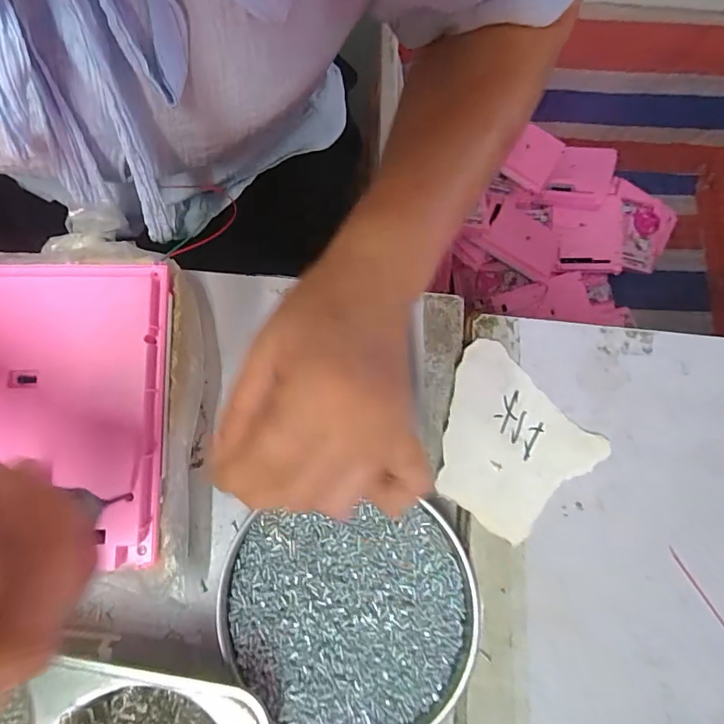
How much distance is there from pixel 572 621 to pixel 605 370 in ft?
0.472

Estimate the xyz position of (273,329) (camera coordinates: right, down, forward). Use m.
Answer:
(-0.043, -0.016, 0.215)

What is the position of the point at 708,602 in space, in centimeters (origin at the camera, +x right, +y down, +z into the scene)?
(18.7, 13.1, 30.6)

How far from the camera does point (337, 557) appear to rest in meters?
0.283

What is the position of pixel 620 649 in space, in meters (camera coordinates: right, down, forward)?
(0.135, 0.153, 0.292)

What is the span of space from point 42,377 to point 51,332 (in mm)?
26

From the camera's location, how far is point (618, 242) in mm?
1008

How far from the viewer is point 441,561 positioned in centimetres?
28.1

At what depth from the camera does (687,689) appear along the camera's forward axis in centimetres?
29.5

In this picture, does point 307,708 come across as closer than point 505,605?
Yes

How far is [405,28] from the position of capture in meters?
0.280

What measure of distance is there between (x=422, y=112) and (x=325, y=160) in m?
0.447

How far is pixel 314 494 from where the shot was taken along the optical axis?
0.207 m

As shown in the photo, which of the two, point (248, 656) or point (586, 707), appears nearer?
point (248, 656)

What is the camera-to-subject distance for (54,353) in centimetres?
23.6

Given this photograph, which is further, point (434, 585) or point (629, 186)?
point (629, 186)

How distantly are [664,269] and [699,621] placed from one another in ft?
3.059

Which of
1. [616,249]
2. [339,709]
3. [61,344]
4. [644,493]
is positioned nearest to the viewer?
[61,344]

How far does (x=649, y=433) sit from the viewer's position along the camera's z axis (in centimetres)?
31.5

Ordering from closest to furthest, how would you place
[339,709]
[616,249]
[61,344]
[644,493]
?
1. [61,344]
2. [339,709]
3. [644,493]
4. [616,249]

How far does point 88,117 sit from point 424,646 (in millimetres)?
330

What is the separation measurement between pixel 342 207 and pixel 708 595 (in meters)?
0.570

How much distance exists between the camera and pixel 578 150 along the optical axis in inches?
39.37
